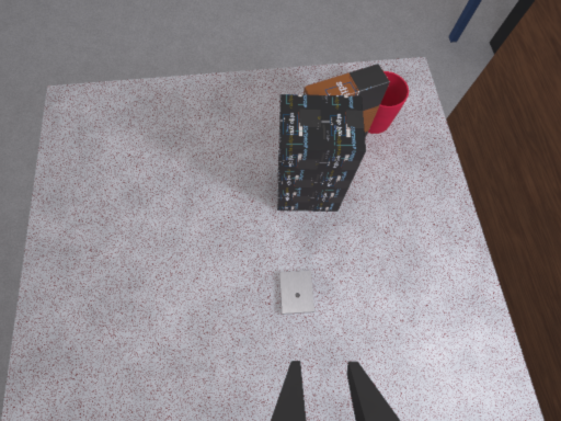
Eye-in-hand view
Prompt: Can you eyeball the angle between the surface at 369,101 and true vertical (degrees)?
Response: 0

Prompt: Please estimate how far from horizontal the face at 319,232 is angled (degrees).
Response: 0

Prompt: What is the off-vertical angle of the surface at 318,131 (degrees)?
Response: 90

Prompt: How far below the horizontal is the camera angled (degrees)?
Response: 69

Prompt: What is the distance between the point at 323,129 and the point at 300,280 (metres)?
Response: 0.253

